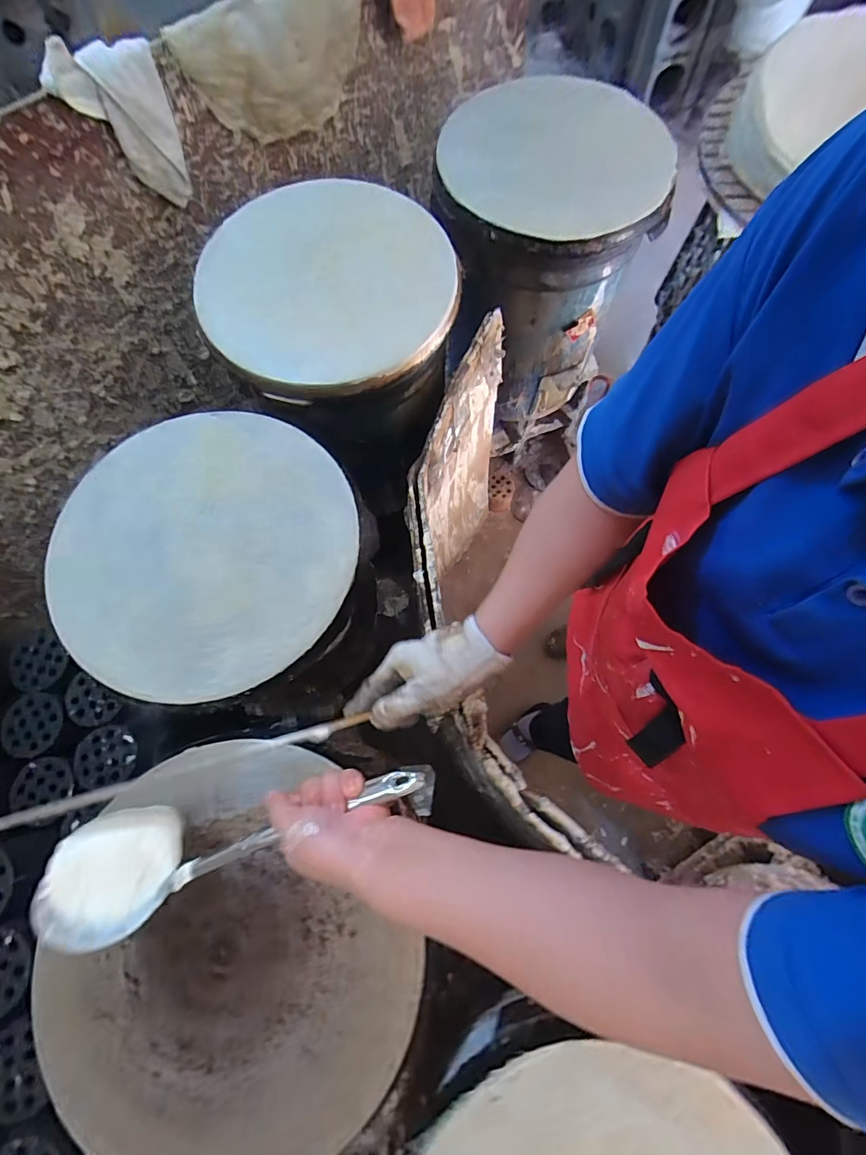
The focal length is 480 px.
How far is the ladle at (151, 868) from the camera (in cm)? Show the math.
Edge pixels: (59, 953), (415, 772)
True size ≈ 33.4 cm
Apparent size = √((415 - 59)² + (953 - 772)²) = 399 px
Distance = focal length × true size / apparent size = 480 × 33.4 / 399 = 40.2 cm
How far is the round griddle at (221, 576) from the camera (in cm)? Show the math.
Edge pixels: (45, 558), (360, 558)
True size ≈ 39.1 cm
Apparent size = 360 - 45 = 315 px
Distance = focal length × true size / apparent size = 480 × 39.1 / 315 = 59.6 cm
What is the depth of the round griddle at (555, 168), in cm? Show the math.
Edge pixels: (436, 158), (677, 158)
True size ≈ 40.6 cm
Apparent size = 677 - 436 = 241 px
Distance = focal length × true size / apparent size = 480 × 40.6 / 241 = 80.9 cm
